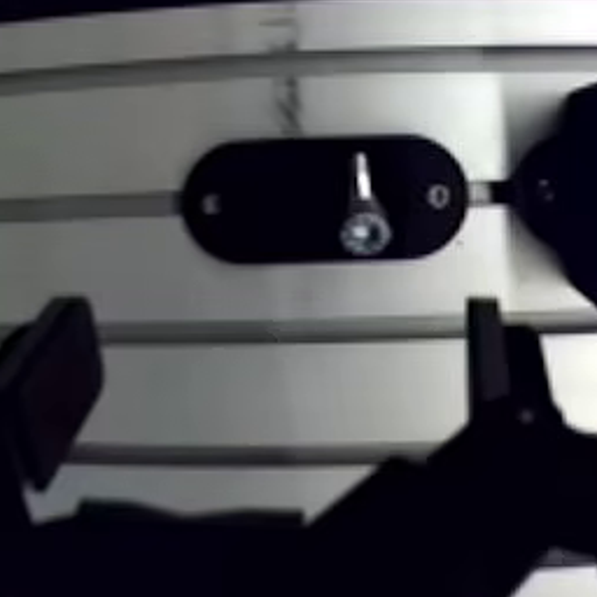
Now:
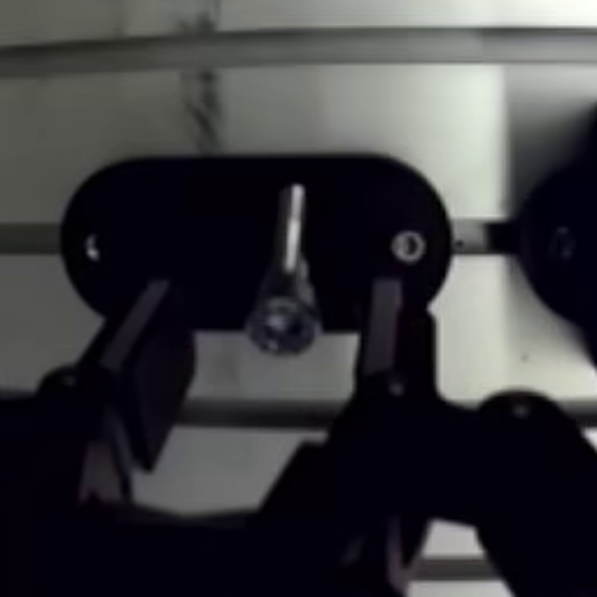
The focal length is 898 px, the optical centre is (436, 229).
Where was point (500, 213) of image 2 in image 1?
[500, 175]
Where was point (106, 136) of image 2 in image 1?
[215, 126]
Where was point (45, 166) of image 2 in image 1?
[167, 149]
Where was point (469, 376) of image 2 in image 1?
[482, 295]
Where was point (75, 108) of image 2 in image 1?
[192, 106]
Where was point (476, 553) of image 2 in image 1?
hidden
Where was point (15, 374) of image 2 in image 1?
[135, 309]
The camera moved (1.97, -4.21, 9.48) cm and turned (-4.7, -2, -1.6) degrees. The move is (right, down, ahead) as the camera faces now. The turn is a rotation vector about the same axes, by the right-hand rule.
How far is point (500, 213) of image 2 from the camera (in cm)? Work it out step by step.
Match in image 1: (500, 175)
Lens distortion: small
Corrected for the turn = (500, 175) rotated by (4.7, 2, 1.6) degrees = (535, 103)
Shift in y = 103 - 213 = -110 px
Pixels from centre = 103 - 229 = -126 px
Depth = (focal length * move down - pixels from centre * move ahead) / shift = (898 * (-4.21) - (-126) * 9.48) / (-110) = (-3780.58 - (-1194.48)) / (-110) = -2586.1 / (-110) = 23.5 cm
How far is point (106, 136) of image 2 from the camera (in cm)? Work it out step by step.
Match in image 1: (215, 126)
Lens distortion: too large to triangulate
Depth: about 22.9 cm
